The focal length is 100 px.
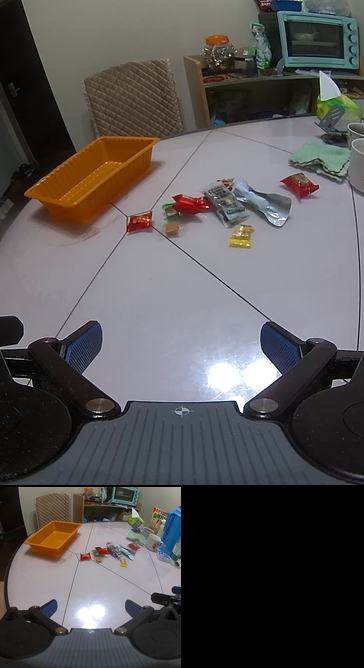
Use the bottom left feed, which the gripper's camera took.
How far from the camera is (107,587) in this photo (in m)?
0.371

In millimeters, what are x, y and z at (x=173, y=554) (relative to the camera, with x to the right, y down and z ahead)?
(483, -129, 450)

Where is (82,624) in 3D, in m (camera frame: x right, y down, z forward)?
(-0.024, 0.140, 0.285)

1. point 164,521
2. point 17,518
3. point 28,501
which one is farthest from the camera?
point 17,518

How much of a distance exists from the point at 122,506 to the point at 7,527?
9.844 ft

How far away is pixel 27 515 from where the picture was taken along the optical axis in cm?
104.9

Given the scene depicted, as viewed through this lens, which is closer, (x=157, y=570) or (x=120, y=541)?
(x=157, y=570)

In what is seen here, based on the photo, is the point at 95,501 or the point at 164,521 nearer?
the point at 164,521

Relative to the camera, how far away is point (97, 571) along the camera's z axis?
41.5cm

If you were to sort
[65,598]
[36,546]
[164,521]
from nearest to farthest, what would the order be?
1. [65,598]
2. [36,546]
3. [164,521]

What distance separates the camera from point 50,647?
0.044 metres

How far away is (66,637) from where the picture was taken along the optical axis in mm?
54

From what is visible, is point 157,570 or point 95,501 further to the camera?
point 95,501

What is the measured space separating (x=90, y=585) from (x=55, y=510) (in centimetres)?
111.0

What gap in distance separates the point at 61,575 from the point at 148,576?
372 mm

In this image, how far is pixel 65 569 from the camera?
0.411 m

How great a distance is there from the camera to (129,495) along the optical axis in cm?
105.2

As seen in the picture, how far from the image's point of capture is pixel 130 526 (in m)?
0.753

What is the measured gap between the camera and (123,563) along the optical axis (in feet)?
1.452

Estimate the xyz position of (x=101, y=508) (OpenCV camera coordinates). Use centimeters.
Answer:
(16.9, -108.7, 137.2)

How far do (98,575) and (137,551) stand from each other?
29.6 centimetres

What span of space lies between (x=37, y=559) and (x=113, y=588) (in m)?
0.359

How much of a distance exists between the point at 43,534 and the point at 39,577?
29.3 cm
